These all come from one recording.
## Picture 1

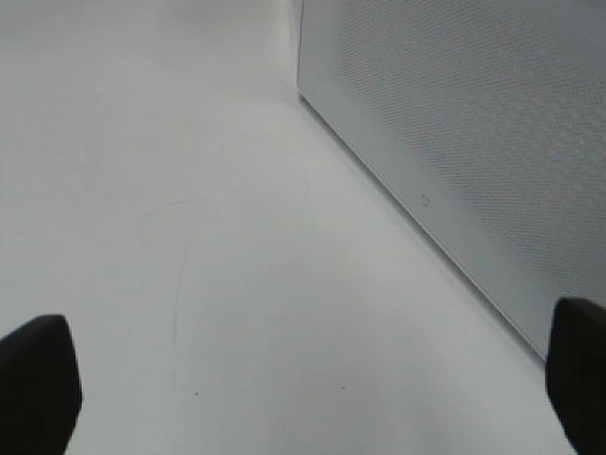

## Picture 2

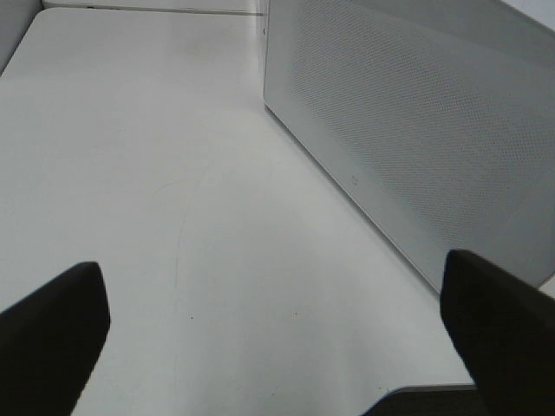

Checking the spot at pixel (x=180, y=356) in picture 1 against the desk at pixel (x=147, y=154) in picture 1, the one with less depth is the spot at pixel (x=180, y=356) in picture 1.
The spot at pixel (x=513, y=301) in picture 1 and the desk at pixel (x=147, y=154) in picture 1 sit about 30.3 centimeters from each other.
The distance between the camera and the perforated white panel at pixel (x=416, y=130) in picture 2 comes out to 33.1 centimeters.
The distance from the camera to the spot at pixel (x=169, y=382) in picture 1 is 37.6 centimeters.
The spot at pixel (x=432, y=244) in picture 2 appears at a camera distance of 36.8 centimeters.
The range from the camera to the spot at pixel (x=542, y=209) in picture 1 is 33.2 centimeters.
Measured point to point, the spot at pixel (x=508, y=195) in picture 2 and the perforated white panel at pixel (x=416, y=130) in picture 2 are 8.3 centimeters apart.
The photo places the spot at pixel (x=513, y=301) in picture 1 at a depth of 39.5 centimeters.
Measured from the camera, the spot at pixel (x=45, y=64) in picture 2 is 58.2 centimeters away.
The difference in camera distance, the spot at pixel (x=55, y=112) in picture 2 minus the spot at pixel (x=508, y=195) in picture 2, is 24.2 centimeters.
